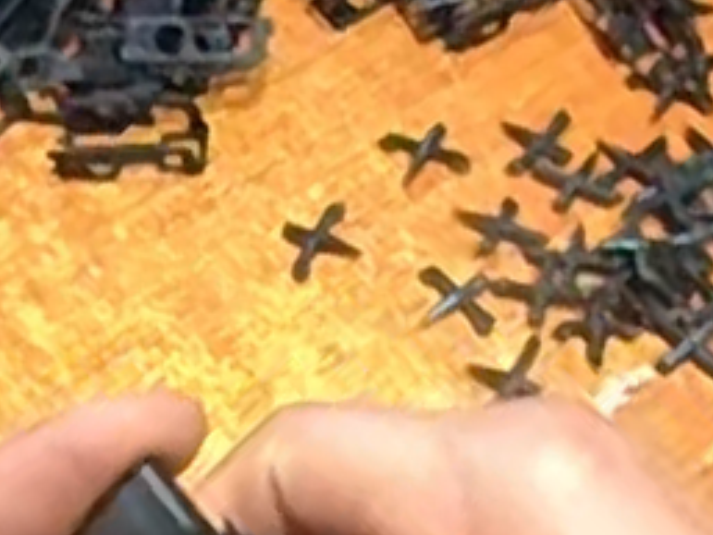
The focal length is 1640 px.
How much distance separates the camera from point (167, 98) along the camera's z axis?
441 mm

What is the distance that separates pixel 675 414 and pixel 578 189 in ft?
0.23

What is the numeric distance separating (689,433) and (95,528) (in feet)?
0.57

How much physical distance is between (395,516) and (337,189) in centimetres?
18.1

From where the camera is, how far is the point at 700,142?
42.2 cm

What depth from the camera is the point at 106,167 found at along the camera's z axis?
432mm

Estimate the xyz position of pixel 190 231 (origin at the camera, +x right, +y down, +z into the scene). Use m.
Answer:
(-0.042, -0.009, 0.418)

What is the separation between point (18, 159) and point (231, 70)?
63mm

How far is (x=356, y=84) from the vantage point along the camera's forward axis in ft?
1.47

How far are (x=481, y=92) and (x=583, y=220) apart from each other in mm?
52

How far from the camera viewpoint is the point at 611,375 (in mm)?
379

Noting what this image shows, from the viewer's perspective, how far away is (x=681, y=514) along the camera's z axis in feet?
0.83

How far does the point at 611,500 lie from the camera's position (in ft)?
0.81

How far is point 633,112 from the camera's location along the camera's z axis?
0.43m

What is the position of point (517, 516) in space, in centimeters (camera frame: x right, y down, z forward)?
(2.4, 3.8, 24.5)

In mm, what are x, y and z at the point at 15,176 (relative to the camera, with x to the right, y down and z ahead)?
(-90, -24, 432)

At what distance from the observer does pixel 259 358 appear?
1.281 feet
